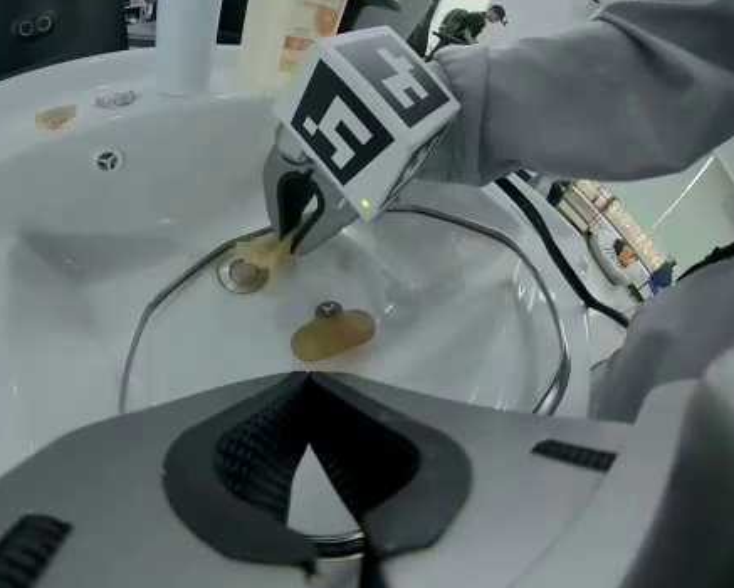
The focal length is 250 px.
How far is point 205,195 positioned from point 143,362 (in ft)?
0.59

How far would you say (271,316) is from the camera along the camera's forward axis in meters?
0.25

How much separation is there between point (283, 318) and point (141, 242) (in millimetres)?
171

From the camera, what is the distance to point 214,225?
9.88 inches

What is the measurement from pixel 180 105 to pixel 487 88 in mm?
245

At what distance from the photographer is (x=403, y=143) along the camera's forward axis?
9.7 cm

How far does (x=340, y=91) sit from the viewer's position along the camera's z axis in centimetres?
9.1

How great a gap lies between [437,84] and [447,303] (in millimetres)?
206

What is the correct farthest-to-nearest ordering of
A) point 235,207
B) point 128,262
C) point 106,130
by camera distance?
point 235,207 → point 128,262 → point 106,130

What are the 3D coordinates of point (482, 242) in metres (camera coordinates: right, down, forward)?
(0.126, -0.052, 0.268)

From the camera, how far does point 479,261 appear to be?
0.878 ft

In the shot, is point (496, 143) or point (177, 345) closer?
point (496, 143)

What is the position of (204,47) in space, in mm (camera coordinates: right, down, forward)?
(-127, -206, 120)

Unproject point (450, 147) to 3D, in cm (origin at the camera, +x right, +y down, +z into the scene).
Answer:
(6.5, -10.3, 16.5)

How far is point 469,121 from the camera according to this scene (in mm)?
148

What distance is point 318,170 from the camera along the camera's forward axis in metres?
0.17

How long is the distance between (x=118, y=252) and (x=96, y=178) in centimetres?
8.0

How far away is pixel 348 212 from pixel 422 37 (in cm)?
239.1

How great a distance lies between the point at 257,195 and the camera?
276mm

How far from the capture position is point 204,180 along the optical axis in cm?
20.7

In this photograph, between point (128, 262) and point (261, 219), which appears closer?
point (128, 262)

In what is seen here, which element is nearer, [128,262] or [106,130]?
[106,130]

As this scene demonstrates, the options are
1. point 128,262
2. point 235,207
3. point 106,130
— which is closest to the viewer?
point 106,130
